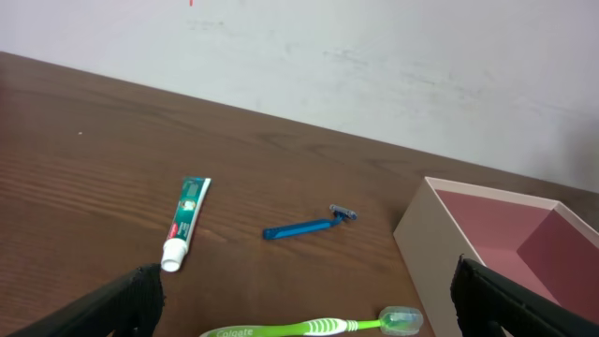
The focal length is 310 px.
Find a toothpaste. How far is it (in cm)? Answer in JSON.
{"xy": [175, 248], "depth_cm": 26.8}
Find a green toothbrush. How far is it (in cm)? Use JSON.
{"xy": [398, 322], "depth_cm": 26.6}
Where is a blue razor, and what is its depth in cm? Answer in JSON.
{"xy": [273, 233], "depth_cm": 33.0}
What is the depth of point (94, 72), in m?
0.57
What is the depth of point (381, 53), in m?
0.54
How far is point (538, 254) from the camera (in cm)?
37.8
